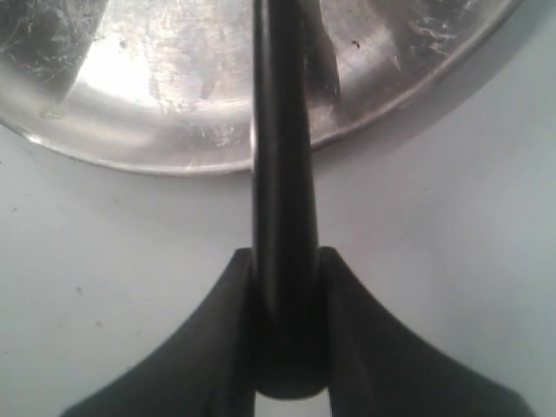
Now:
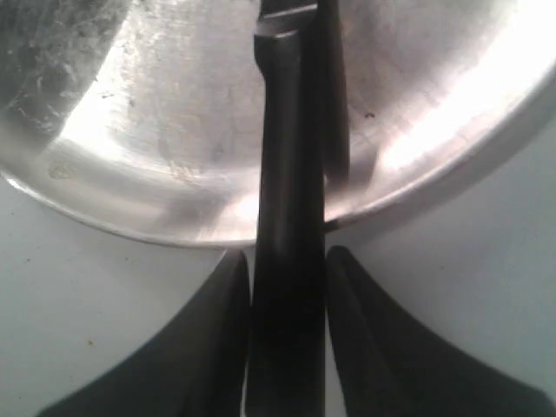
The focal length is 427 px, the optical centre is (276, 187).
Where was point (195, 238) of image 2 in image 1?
[185, 168]
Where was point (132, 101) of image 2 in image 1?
[123, 42]
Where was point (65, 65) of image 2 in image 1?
[57, 10]
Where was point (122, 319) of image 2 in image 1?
[113, 259]
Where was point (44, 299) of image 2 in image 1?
[33, 244]
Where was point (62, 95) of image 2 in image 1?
[53, 39]
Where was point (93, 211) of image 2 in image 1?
[83, 146]
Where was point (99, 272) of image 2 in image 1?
[89, 213]
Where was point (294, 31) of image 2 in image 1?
out of view
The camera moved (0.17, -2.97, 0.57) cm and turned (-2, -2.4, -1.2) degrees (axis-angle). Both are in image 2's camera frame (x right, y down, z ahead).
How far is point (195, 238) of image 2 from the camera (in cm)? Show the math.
Match in image 1: (185, 168)
Lens distortion: small
With the camera's turn undone = (185, 168) rotated by (2, 2.4, 1.2) degrees = (204, 152)
Shift in y = 152 - 238 = -86 px
Pixels from centre = 152 - 187 = -35 px
Depth = (focal length × move down - pixels from centre × move ahead) / shift = (427 × (-2.97) - (-35) × 0.57) / (-86) = (-1268.19 - (-19.95)) / (-86) = -1248.24 / (-86) = 14.5 cm
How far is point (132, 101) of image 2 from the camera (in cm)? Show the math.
Match in image 1: (123, 42)
Lens distortion: small
With the camera's turn undone = (123, 42) rotated by (2, 2.4, 1.2) degrees = (144, 24)
Shift in y = 24 - 101 = -77 px
Pixels from centre = 24 - 187 = -163 px
Depth = (focal length × move down - pixels from centre × move ahead) / shift = (427 × (-2.97) - (-163) × 0.57) / (-77) = (-1268.19 - (-92.91)) / (-77) = -1175.28 / (-77) = 15.3 cm
